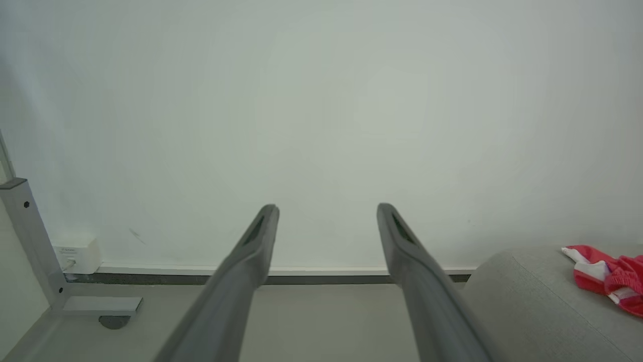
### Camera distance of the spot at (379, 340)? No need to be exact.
67 cm

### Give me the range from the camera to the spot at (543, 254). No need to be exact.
54 cm

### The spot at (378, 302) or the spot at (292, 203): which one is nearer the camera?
the spot at (292, 203)

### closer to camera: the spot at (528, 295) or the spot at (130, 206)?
the spot at (528, 295)

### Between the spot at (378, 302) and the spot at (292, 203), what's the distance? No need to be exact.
44 cm

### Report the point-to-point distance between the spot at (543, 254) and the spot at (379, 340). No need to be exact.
46 cm

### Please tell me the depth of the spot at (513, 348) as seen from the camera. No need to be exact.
48 cm

